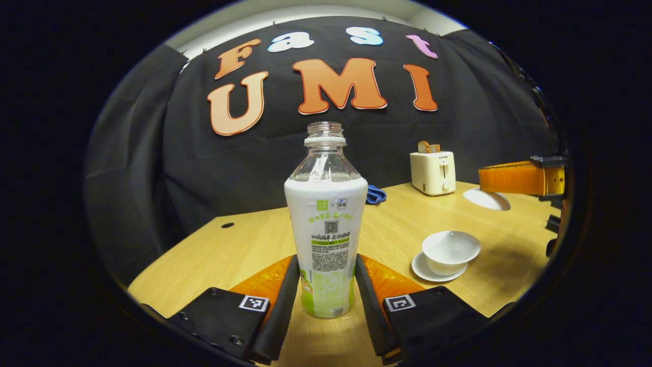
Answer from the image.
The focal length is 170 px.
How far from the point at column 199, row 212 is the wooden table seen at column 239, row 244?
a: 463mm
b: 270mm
a

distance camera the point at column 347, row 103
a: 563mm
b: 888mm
a

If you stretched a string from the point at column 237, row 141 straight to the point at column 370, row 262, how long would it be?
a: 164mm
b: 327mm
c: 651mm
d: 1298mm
c

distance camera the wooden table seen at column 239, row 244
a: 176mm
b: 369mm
b

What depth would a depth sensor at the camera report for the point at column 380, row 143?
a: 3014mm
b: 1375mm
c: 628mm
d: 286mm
c

